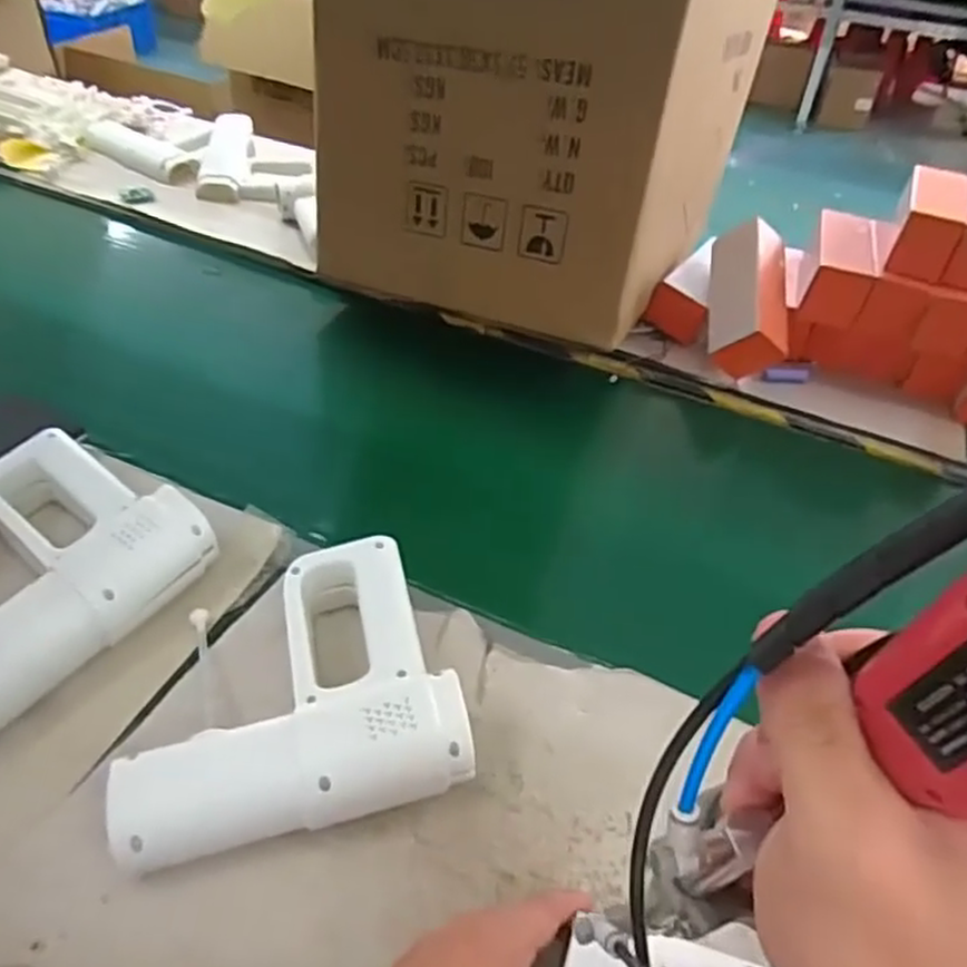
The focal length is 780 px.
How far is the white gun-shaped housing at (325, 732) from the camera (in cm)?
50.5
